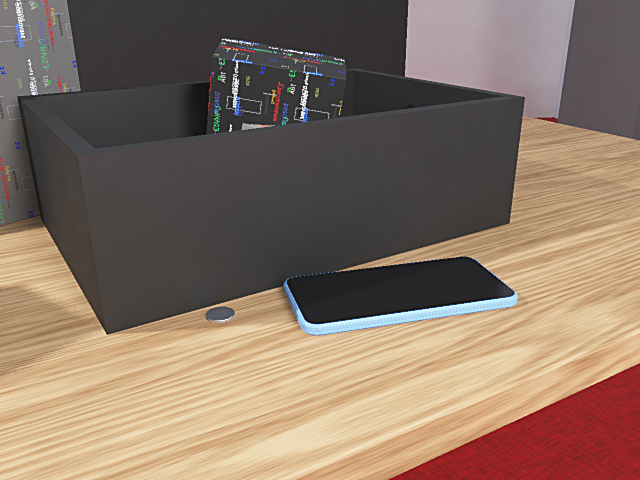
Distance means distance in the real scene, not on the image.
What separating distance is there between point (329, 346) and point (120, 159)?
172 mm

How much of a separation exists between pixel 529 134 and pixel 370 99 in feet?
1.159

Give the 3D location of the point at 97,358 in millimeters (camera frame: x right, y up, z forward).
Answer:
(-137, -73, 370)

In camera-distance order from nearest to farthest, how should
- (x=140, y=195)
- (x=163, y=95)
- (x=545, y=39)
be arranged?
(x=140, y=195)
(x=163, y=95)
(x=545, y=39)

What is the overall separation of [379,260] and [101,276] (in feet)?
0.734

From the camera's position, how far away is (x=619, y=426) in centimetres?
121.9

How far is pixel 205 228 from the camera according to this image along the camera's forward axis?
409mm

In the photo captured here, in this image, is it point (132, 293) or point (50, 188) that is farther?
point (50, 188)

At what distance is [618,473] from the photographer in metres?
1.100

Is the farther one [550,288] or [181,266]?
[550,288]

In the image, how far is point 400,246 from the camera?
0.513 metres

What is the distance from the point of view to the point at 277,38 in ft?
3.879

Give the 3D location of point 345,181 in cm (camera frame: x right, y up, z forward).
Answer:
(1.9, 4.5, 45.9)

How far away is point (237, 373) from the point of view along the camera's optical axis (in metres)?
0.355

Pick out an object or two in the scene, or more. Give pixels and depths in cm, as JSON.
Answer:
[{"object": "box", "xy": [272, 86], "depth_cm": 54.5}, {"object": "coin", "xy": [220, 314], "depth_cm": 41.6}]

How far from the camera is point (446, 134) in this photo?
499mm

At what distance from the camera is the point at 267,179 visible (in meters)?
0.422

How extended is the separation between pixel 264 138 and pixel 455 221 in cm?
21.1
